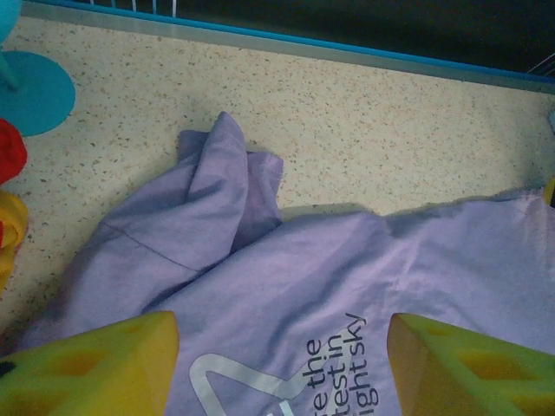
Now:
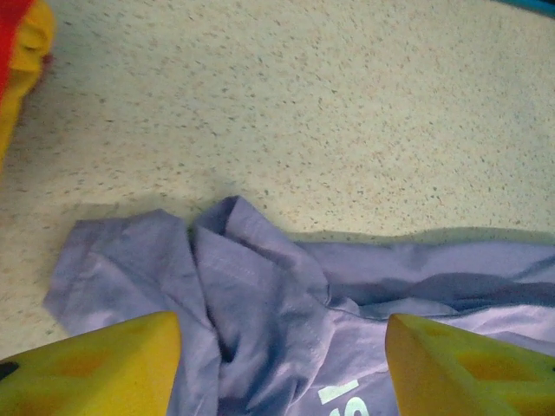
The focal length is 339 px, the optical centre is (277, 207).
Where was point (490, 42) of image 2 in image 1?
[465, 124]
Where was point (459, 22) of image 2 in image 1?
[433, 109]
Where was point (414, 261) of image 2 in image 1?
hidden
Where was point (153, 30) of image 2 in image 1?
[129, 172]
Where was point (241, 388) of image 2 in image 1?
out of view
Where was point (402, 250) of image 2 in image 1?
hidden
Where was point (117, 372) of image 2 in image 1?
on the gripper
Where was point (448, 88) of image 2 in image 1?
[429, 181]
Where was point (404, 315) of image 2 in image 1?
on the gripper
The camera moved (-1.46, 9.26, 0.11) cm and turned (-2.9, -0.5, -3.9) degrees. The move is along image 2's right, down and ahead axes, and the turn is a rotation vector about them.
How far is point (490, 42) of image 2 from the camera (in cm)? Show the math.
Same point in image 1: (465, 124)
Lens distortion: small
Without the rotation = (465, 124) rotated by (2.9, 0.5, 3.9) degrees = (477, 119)
Parallax in y = 119 - 42 = 77 px
Pixels from centre = 119 - 207 = -88 px
Depth = (focal length × move down - pixels from centre × move ahead) / parallax = (339 × 9.26 - (-88) × 0.11) / 77 = (3139.14 - (-9.68)) / 77 = 3148.82 / 77 = 40.9 cm
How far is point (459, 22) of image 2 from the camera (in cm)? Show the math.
Same point in image 1: (433, 109)
Lens distortion: small
Without the rotation = (433, 109) rotated by (2.9, 0.5, 3.9) degrees = (446, 101)
Parallax in y = 101 - 22 = 79 px
Pixels from centre = 101 - 207 = -106 px
Depth = (focal length × move down - pixels from centre × move ahead) / parallax = (339 × 9.26 - (-106) × 0.11) / 79 = (3139.14 - (-11.66)) / 79 = 3150.8 / 79 = 39.9 cm
